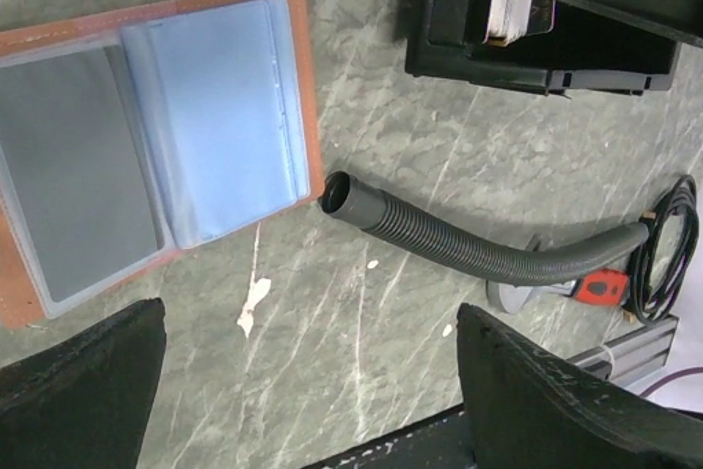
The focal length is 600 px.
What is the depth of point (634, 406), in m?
0.085
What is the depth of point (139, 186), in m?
0.238
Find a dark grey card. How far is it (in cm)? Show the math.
Location: (61, 109)
Edges: (48, 57), (116, 275)
Apparent size = √((116 - 48)² + (275 - 57)²) = 228 px
Actual size ≈ 8.5 cm
Distance from the camera = focal length · actual size / apparent size = 600 · 8.5 / 228 = 22.4 cm
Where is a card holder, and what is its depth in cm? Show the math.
Location: (117, 134)
Edges: (84, 18), (132, 275)
Apparent size = √((132 - 84)² + (275 - 18)²) = 261 px
Actual size ≈ 10.1 cm
Distance from the camera = focal length · actual size / apparent size = 600 · 10.1 / 261 = 23.2 cm
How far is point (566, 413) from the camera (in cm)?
8.1
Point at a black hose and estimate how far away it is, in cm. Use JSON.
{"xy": [357, 202], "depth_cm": 30.2}
